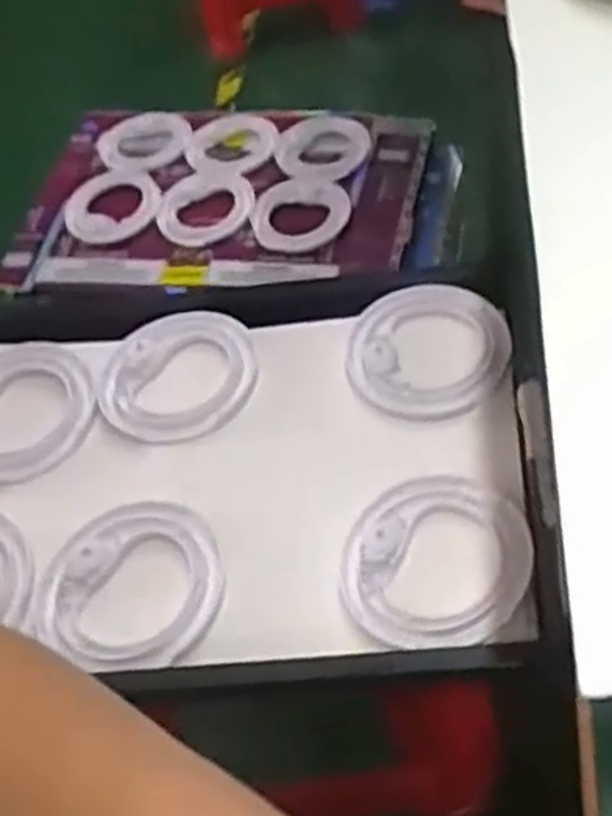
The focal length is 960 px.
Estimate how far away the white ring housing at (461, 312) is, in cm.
79.7
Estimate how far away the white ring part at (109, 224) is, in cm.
134.5
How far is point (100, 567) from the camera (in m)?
0.678
